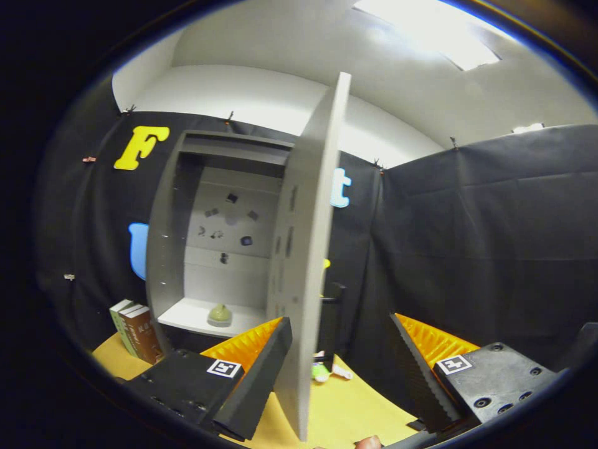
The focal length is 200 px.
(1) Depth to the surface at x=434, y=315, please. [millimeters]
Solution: ~671 millimeters.
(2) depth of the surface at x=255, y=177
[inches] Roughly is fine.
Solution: ~32 inches.
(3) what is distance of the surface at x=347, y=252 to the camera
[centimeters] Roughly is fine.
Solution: ~119 centimeters.
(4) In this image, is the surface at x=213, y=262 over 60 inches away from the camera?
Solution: No.
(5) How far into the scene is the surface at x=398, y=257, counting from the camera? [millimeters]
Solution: ~995 millimeters.
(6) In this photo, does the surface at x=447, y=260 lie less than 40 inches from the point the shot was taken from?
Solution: Yes.
